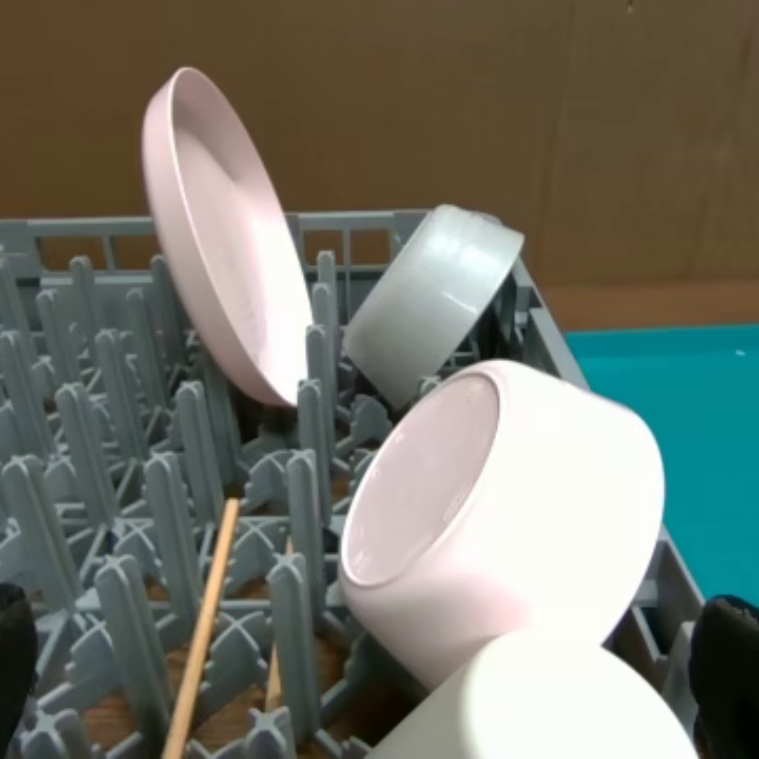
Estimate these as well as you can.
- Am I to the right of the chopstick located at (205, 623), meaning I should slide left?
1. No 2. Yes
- 2.
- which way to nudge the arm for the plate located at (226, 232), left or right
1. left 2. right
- 1.
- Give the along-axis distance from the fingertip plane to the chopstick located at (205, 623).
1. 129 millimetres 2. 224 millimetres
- 1.
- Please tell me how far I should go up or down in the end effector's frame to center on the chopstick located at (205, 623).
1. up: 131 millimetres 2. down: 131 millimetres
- 2.
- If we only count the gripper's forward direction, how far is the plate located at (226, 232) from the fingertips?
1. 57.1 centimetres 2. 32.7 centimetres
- 2.
